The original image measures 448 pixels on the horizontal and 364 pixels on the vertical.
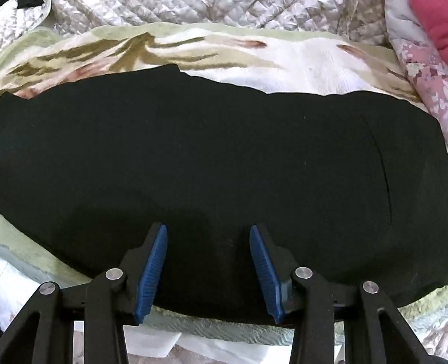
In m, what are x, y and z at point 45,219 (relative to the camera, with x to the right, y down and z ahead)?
(-0.126, 0.029, 0.129)

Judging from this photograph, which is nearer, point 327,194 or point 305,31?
point 327,194

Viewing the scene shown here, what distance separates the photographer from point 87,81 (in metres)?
0.227

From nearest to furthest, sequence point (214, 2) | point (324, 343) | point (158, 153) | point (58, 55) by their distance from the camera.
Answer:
1. point (324, 343)
2. point (158, 153)
3. point (58, 55)
4. point (214, 2)

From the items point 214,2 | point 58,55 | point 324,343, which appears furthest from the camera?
point 214,2

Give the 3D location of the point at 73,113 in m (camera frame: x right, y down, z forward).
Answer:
(-0.150, -0.068, 0.190)

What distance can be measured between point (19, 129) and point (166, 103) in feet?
0.577

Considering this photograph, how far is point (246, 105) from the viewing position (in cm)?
19.1

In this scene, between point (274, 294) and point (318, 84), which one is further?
point (318, 84)

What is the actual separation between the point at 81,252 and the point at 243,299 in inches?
3.92

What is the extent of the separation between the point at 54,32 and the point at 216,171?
0.647 meters

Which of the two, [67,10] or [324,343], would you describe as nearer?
[324,343]

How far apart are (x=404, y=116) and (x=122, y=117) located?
0.252m

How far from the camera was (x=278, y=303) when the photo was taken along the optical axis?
2.71 inches

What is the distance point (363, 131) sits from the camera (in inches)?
6.03

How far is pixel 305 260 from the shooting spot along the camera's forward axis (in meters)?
0.113

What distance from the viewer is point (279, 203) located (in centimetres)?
13.2

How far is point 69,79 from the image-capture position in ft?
0.857

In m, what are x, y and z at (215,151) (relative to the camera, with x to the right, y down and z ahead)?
(-0.006, -0.021, 0.158)

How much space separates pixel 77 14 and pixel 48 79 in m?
0.271

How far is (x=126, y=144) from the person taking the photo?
6.49 inches

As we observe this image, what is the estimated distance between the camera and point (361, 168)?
135mm

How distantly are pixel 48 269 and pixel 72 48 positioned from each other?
0.416 metres
